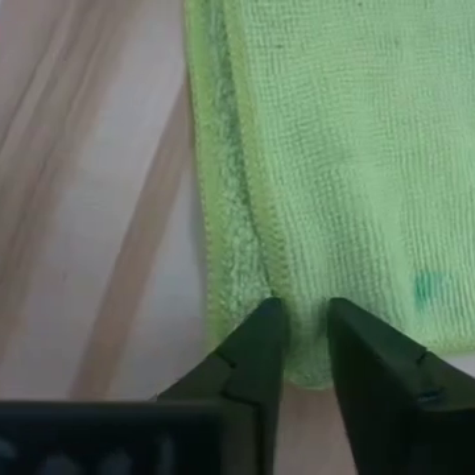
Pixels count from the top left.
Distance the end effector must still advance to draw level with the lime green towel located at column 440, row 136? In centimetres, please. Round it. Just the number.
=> 4
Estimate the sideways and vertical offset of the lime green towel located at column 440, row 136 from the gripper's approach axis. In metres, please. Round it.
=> 0.04 to the right / 0.04 up
